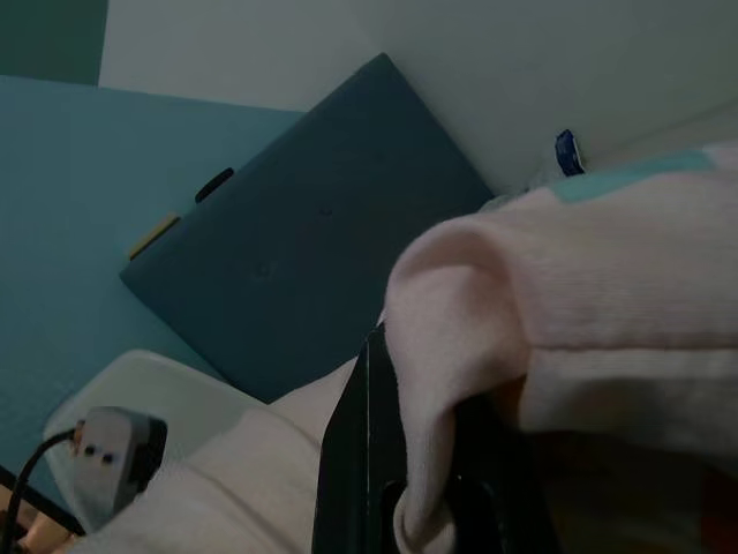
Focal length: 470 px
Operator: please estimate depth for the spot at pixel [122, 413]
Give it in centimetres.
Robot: 27.1 cm
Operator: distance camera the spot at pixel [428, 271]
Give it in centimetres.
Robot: 7.3 cm
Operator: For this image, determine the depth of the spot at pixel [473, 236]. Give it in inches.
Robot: 2.7 in
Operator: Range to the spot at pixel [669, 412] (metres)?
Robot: 0.065 m
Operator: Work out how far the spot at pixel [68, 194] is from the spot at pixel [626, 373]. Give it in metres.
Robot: 1.103 m
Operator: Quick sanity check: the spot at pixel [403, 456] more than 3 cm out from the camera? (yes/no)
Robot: Yes
